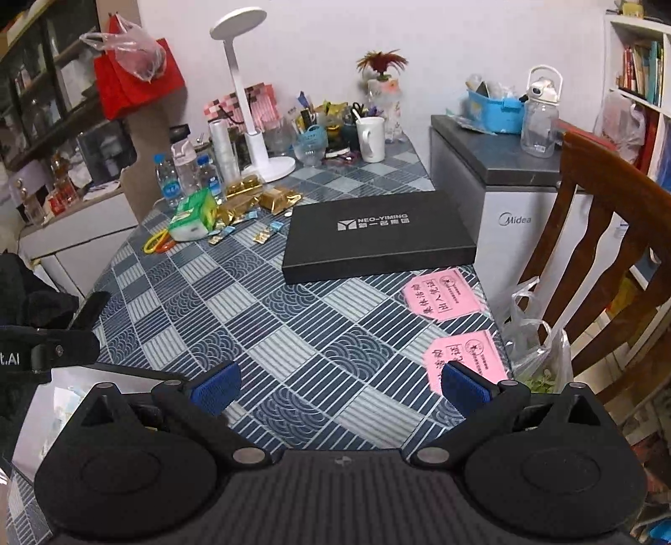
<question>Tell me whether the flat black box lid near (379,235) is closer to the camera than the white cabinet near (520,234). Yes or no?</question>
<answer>Yes.</answer>
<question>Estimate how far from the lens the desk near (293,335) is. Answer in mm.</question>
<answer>Roughly 463 mm.</answer>
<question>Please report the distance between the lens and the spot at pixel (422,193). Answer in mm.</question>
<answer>Roughly 638 mm.</answer>
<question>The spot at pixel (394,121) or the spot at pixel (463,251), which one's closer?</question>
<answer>The spot at pixel (463,251).</answer>
